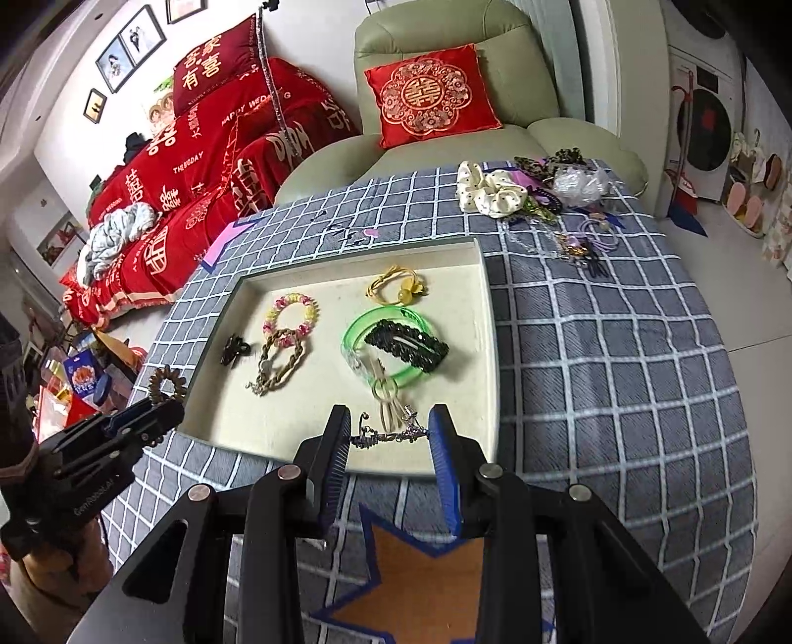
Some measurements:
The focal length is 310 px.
**With the camera at the origin and axes x right, y down, z forward, what are the coordinates of the black sparkly barrette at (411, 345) in millimetres?**
(18, 5, 236)

